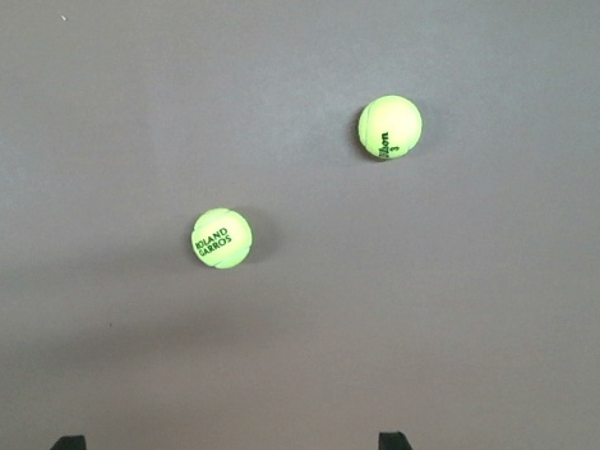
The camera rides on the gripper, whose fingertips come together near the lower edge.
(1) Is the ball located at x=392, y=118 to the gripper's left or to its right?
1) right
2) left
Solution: 1)
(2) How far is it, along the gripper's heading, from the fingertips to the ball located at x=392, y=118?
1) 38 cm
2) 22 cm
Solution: 1)
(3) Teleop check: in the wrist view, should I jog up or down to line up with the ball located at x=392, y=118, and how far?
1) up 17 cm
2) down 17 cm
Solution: 1)
